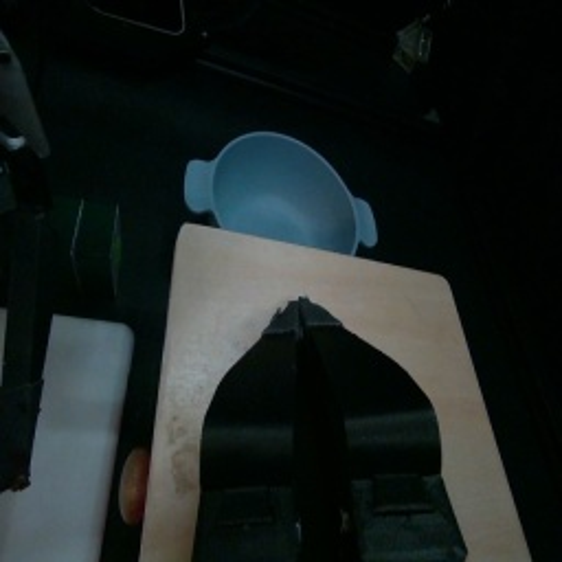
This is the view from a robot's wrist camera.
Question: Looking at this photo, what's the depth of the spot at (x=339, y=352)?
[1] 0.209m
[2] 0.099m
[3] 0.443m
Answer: [2]

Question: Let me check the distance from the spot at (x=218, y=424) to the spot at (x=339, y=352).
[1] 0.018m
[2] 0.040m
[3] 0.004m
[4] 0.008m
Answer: [2]

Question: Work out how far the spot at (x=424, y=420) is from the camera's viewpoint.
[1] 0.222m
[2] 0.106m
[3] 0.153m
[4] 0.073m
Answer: [4]

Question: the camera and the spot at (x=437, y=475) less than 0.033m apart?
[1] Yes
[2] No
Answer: [2]

